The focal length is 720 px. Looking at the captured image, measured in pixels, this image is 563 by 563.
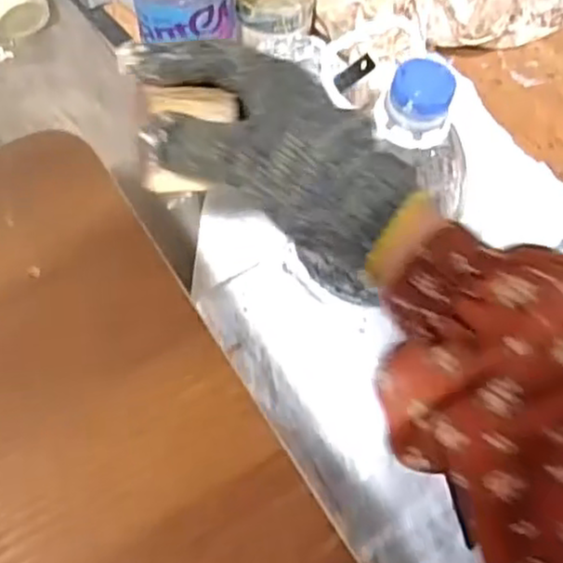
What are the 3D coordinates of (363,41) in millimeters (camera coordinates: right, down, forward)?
(60, -174, 511)

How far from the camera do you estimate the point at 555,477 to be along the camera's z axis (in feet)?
0.950

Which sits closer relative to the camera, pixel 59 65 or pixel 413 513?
pixel 413 513

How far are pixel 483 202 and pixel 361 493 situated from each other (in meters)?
0.224

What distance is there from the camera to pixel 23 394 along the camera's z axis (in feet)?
1.028

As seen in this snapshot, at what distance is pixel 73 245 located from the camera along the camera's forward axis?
350mm

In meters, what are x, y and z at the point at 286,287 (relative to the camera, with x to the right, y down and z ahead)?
(0.003, 0.003, 0.480)

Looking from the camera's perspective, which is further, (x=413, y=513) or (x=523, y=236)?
(x=523, y=236)

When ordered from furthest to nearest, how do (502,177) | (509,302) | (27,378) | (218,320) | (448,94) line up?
1. (502,177)
2. (218,320)
3. (448,94)
4. (27,378)
5. (509,302)

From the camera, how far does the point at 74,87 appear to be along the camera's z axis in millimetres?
545

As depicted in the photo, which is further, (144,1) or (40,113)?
(40,113)

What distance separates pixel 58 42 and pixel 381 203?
0.381 meters

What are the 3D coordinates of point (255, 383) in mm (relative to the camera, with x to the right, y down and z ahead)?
(-16, 61, 451)

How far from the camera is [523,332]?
0.898 feet

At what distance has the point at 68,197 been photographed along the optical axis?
362 millimetres

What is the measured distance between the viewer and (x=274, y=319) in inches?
18.53

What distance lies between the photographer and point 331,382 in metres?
0.452

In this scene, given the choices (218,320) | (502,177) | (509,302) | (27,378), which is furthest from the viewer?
(502,177)

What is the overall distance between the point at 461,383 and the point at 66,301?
0.584ft

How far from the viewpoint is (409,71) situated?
1.150 feet

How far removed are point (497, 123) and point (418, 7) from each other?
0.107 m

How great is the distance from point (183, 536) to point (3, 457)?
0.262 ft

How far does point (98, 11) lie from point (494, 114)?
0.333m
